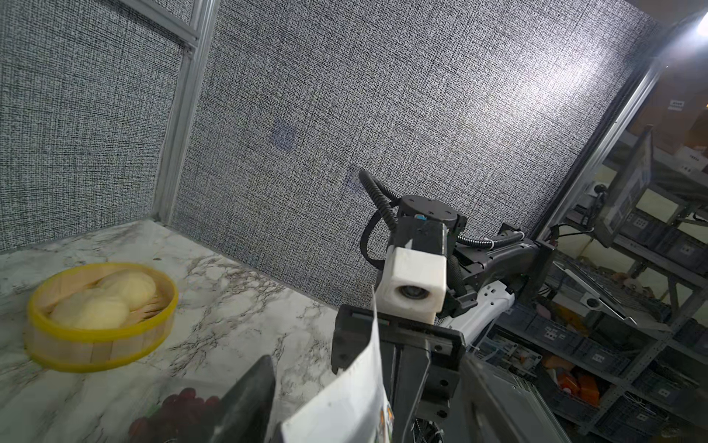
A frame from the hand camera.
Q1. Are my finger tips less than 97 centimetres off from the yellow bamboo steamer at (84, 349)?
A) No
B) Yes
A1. B

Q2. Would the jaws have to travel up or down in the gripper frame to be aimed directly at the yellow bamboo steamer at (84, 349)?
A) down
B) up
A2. A

